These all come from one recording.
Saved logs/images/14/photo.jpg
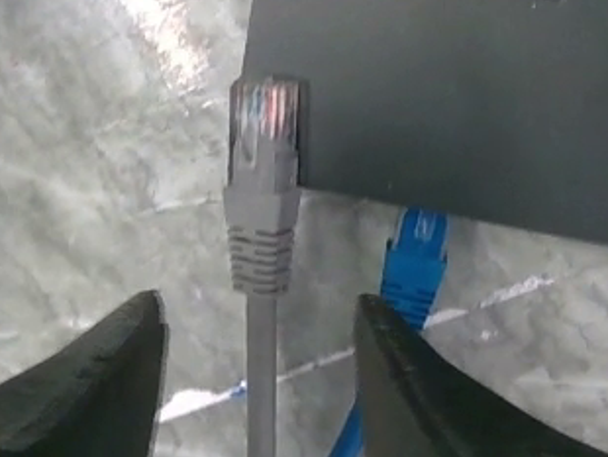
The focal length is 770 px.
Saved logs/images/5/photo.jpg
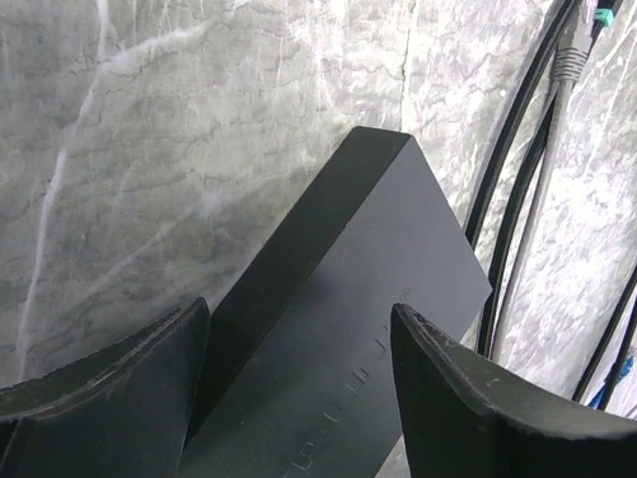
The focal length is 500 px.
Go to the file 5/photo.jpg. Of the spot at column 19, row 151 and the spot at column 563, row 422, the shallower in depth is the spot at column 563, row 422.
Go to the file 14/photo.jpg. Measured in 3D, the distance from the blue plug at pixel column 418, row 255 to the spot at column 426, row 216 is 0.9 centimeters.
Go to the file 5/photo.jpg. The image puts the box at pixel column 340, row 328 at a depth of 15.7 centimeters.
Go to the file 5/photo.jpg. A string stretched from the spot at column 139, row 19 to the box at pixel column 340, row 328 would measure 10.2 centimeters.
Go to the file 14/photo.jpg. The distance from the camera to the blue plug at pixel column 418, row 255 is 16.9 centimeters.
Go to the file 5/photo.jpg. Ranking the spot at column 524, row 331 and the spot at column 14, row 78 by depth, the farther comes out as the spot at column 524, row 331.
